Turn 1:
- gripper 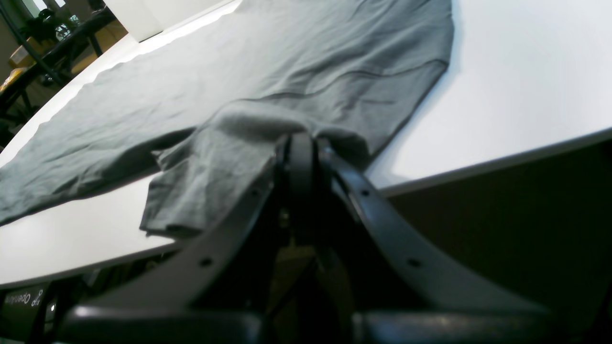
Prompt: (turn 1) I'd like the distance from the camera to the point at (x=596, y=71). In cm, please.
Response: 14.3

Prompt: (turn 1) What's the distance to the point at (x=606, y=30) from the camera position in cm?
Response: 16.3

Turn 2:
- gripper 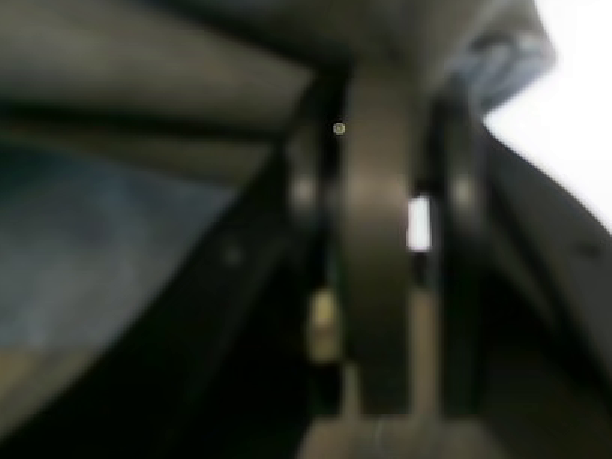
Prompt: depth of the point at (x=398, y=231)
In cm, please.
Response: 9.0

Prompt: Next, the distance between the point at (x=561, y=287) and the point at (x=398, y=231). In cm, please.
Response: 2.1

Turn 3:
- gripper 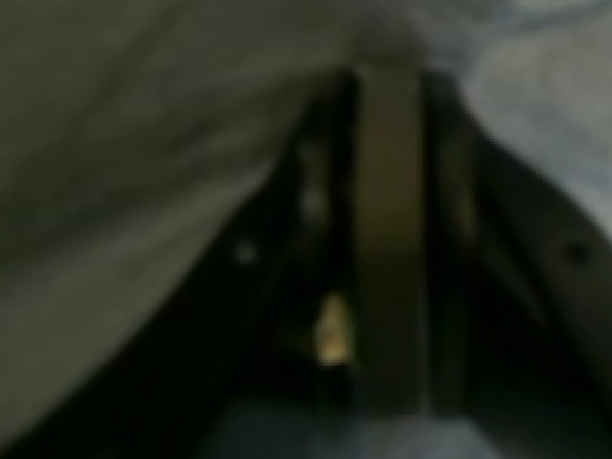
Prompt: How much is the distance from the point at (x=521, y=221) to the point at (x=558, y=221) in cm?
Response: 0.4

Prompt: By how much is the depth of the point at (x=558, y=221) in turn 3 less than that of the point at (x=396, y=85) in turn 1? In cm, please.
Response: 10.5

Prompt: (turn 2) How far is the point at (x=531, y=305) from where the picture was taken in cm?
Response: 7.8

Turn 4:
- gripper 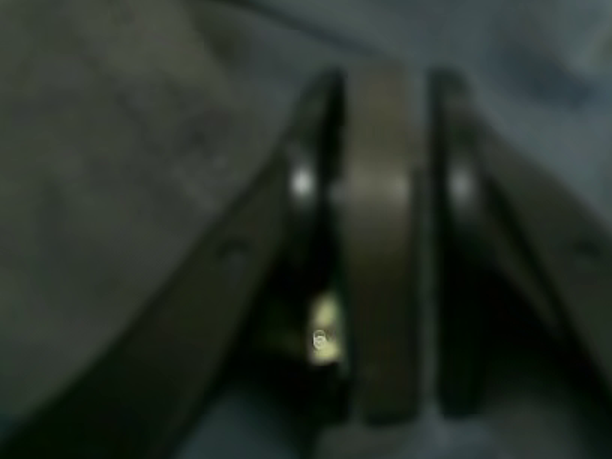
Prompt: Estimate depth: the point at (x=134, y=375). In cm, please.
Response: 7.0

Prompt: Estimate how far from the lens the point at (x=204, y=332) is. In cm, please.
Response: 7.4

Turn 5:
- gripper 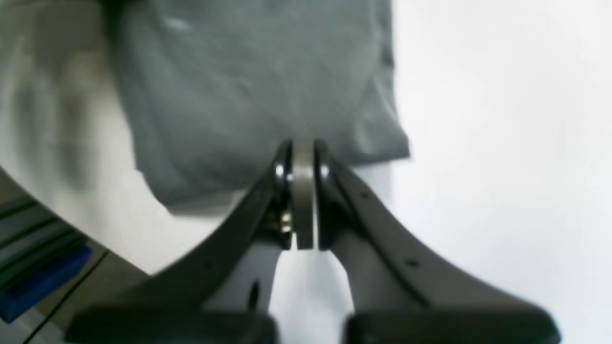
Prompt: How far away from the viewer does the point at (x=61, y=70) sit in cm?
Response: 16.3

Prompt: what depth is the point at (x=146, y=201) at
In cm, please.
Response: 18.7

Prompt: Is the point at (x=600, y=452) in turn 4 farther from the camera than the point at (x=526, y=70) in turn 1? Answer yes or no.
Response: No

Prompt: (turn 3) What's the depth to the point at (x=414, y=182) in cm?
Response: 9.4

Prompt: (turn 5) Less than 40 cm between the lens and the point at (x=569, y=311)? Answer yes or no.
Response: Yes

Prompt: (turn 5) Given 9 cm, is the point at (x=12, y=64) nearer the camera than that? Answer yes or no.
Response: No

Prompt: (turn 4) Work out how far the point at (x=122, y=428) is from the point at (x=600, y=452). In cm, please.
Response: 3.9

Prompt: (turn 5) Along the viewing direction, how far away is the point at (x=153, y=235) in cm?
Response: 19.3

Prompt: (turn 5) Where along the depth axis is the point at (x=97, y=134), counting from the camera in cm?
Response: 17.3

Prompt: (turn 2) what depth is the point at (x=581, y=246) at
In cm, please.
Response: 8.0

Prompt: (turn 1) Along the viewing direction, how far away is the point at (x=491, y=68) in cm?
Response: 17.4

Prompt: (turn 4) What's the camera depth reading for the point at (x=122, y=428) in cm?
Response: 6.4

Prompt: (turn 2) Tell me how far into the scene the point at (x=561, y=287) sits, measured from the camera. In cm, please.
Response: 7.4

